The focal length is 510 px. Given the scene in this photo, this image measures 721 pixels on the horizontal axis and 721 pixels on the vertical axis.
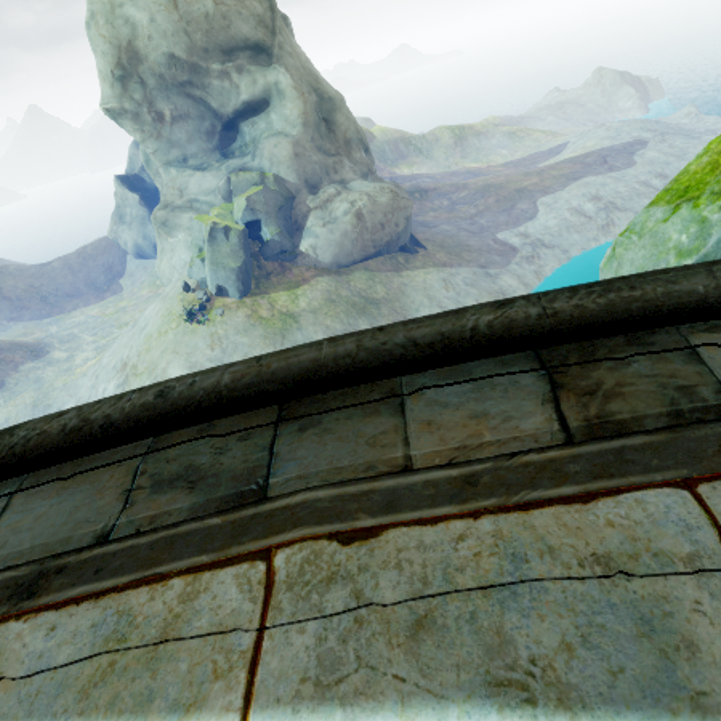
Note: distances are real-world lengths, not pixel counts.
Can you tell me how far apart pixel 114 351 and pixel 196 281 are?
7.77 metres

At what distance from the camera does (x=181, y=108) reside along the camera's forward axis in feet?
125

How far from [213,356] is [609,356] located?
1154 inches

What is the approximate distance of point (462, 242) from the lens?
3977 cm

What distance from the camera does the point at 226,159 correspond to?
3835 centimetres

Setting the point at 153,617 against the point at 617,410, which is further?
the point at 617,410

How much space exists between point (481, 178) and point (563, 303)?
190 ft

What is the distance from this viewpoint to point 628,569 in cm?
93

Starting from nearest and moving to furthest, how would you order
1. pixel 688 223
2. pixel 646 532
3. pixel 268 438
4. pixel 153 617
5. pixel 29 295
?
pixel 646 532
pixel 153 617
pixel 268 438
pixel 688 223
pixel 29 295

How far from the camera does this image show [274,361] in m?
1.99

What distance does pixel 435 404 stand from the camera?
1.60 m

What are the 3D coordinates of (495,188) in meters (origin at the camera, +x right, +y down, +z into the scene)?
(12.79, -15.75, 49.05)

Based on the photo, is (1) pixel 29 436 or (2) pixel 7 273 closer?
(1) pixel 29 436

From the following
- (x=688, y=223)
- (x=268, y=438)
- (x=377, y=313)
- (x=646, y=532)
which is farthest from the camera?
(x=377, y=313)

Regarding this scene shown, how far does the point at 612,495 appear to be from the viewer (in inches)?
43.2

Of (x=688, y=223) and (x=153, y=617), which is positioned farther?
(x=688, y=223)

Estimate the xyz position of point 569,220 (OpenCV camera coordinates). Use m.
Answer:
(17.16, -11.21, 42.19)

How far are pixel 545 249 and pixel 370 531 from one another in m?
42.8

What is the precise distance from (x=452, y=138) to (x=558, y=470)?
72.9 m

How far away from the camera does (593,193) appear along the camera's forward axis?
43.9m

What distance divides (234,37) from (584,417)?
4213 cm

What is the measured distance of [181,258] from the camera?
3595 centimetres

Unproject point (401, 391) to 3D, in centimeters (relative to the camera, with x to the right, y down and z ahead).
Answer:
(14, 11, 172)
